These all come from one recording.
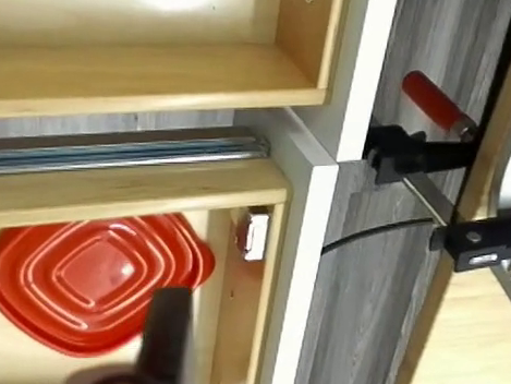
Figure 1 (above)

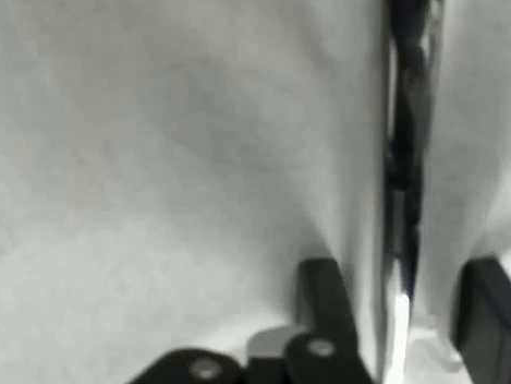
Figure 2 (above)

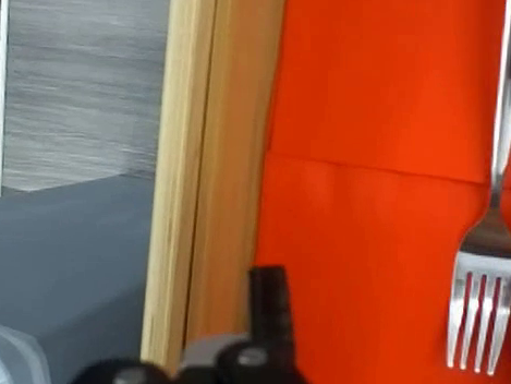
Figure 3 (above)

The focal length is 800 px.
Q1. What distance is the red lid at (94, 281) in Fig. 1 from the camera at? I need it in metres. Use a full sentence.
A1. The distance from the camera to the red lid at (94, 281) in Fig. 1 is 0.645m.

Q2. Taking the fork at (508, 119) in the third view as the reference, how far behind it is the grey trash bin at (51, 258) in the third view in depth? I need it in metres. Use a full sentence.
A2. Measured from the camera, the grey trash bin at (51, 258) in the third view sits behind the fork at (508, 119) in the third view by 0.391m.

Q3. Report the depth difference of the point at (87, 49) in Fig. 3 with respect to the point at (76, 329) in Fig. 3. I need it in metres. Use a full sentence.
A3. The depth offset of the point at (87, 49) in Fig. 3 relative to the point at (76, 329) in Fig. 3 is 0.654m.

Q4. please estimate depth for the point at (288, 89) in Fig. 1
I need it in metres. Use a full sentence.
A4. The distance between the camera and the point at (288, 89) in Fig. 1 comes out to 0.538m.

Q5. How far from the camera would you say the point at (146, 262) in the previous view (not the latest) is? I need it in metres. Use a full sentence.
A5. The camera is separated from the point at (146, 262) in the previous view (not the latest) by 0.169m.

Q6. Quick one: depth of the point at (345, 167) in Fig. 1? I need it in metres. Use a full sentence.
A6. Relative to the camera, the point at (345, 167) in Fig. 1 sits at a depth of 0.576m.

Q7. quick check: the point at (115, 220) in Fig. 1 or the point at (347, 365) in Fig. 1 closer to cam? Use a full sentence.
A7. Depth-wise, of the point at (115, 220) in Fig. 1 and the point at (347, 365) in Fig. 1, the nearer is the point at (115, 220) in Fig. 1.

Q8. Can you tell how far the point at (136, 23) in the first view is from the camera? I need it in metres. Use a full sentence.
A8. The point at (136, 23) in the first view sits 0.556m from the camera.

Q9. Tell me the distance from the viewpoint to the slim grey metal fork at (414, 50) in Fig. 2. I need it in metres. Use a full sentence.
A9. The range from the camera to the slim grey metal fork at (414, 50) in Fig. 2 is 0.151m.

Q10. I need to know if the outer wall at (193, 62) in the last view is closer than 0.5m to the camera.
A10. Yes.

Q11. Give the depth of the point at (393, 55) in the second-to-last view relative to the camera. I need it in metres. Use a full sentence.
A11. Relative to the camera, the point at (393, 55) in the second-to-last view sits at a depth of 0.152m.

